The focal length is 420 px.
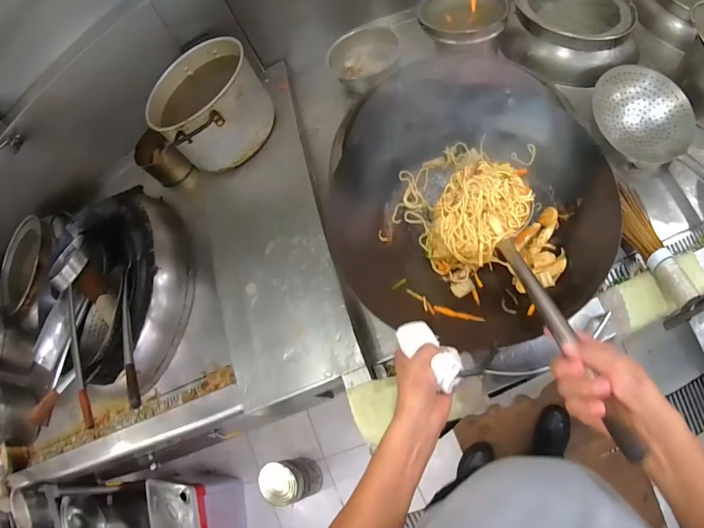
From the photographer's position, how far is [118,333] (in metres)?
0.86

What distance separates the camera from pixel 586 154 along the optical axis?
1.902 ft

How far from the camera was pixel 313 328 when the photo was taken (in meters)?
0.83

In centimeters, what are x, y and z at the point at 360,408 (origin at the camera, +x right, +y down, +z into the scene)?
(0.8, 26.0, 74.2)

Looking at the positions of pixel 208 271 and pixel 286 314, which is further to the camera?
pixel 208 271

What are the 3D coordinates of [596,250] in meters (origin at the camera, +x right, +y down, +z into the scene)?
(0.353, -0.023, 0.543)

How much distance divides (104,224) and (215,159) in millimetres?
375

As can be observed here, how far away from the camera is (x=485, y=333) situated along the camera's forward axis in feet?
1.86

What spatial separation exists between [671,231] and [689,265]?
4.36 inches

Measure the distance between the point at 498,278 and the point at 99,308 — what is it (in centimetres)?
97.7

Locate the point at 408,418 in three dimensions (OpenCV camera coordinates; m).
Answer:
(0.059, 0.177, 0.459)

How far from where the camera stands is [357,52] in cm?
106.8

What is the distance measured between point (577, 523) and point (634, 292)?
0.54m

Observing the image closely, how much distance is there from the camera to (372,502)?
16.27 inches

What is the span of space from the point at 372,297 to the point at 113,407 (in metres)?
0.89

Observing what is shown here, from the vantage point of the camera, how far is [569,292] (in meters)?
0.55

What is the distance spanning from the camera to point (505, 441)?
4.601 feet

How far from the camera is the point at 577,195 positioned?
0.60 metres

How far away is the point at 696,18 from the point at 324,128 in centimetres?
97.3
